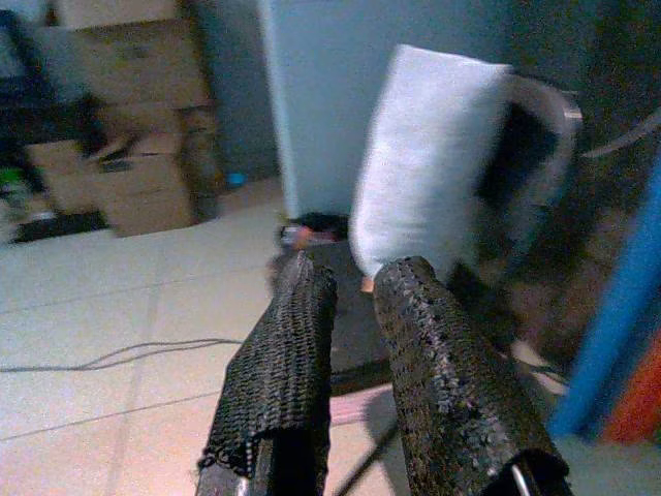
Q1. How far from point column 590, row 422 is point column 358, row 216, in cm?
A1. About 60.5 cm.

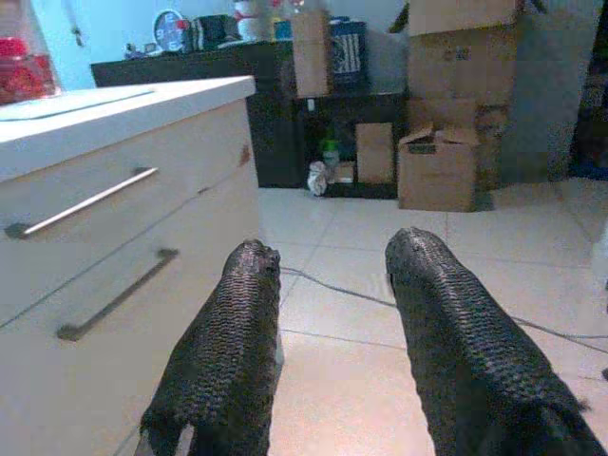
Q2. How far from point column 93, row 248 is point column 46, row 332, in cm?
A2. About 10.3 cm.

